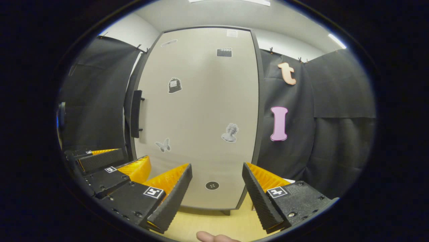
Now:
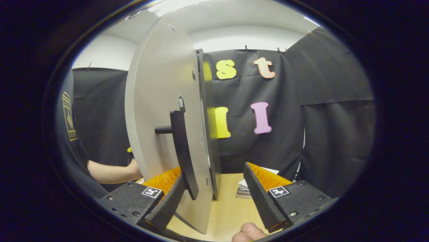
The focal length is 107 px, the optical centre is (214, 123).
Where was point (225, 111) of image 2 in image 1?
hidden
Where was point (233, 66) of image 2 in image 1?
hidden
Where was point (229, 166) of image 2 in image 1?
hidden
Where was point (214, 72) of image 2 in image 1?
hidden
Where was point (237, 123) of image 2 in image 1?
hidden
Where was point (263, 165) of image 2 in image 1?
hidden
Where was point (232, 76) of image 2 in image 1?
hidden
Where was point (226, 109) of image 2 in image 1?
hidden
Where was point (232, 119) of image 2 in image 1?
hidden
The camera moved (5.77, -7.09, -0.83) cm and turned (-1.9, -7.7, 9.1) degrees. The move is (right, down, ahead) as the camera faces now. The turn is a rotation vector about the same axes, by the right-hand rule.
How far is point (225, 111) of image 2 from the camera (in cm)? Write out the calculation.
Match in image 1: hidden, so can't triangulate
Depth ~ 94.8 cm
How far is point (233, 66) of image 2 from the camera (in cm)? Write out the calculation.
Match in image 1: hidden, so can't triangulate
Depth ~ 92.4 cm
